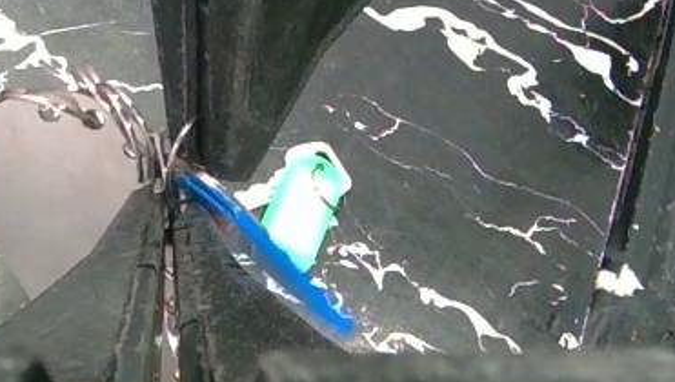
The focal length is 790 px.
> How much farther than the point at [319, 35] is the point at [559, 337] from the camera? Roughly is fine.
16 centimetres
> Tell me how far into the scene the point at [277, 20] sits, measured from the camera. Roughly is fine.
13 centimetres
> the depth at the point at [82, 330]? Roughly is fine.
8 centimetres
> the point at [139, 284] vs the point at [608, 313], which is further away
The point at [608, 313]
